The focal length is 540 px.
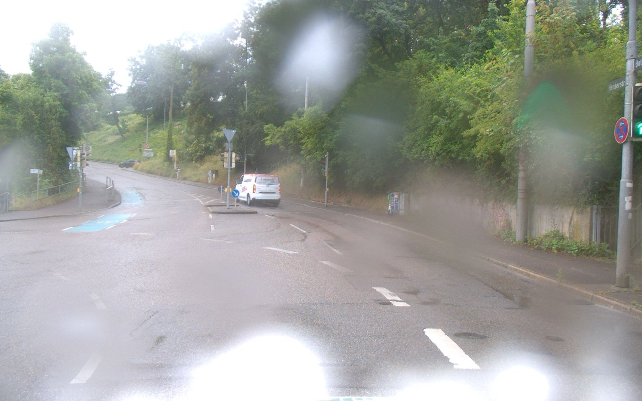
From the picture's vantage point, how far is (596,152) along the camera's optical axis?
43.4 ft

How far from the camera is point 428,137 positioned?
2146 centimetres

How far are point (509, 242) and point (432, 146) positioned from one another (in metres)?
6.26

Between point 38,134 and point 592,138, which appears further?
point 38,134

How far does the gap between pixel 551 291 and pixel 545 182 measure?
6724mm

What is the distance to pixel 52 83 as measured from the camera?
3536cm

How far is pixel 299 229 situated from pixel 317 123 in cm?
1696

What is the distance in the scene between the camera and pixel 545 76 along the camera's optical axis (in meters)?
13.9

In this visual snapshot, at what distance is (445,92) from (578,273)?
10729 mm

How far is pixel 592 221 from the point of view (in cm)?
1319

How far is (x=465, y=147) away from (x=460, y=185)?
70.5 inches

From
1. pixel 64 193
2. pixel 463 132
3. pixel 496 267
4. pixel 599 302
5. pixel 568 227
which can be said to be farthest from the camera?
pixel 64 193

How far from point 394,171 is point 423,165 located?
331 centimetres

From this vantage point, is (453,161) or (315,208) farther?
(315,208)

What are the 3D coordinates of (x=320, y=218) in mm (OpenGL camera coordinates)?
(-271, -985, -25996)

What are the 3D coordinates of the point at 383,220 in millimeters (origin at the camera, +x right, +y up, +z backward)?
(2556, -968, -24134)

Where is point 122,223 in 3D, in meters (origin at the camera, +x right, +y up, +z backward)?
(-8.57, -1.05, -22.70)

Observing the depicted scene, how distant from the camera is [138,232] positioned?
19.0m

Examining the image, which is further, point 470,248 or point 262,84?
point 262,84

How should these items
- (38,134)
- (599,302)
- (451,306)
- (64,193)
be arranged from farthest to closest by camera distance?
1. (64,193)
2. (38,134)
3. (599,302)
4. (451,306)

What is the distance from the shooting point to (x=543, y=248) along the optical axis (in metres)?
14.4

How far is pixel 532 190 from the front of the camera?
16.2 metres

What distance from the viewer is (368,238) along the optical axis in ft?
57.1
